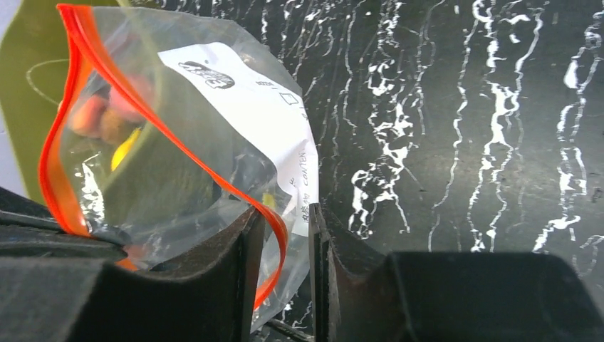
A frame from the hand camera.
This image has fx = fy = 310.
Input: What's the extra depth of the point at (464, 65) beyond the point at (62, 275)?
(A) 0.825 m
(B) 0.299 m
(C) 0.588 m
(D) 0.419 m
Output: (B)
Input: Give me the depth of the point at (451, 159).
(A) 0.167 m
(B) 0.329 m
Output: (B)
Input: Along the viewing direction, how far away is the point at (521, 107)?
(A) 0.205 m
(B) 0.305 m
(C) 0.138 m
(D) 0.093 m
Output: (B)
Input: Estimate, in the real 3D scene, the distance from the point at (464, 65) to the point at (478, 206).
(A) 0.054 m
(B) 0.032 m
(C) 0.152 m
(D) 0.090 m
Output: (C)
Input: How much distance separates the camera from the point at (547, 156)?
(A) 0.530 m
(B) 0.291 m
Output: (B)
Input: the depth at the point at (478, 206)?
(A) 2.382 m
(B) 0.616 m
(C) 1.211 m
(D) 0.313 m
Output: (D)
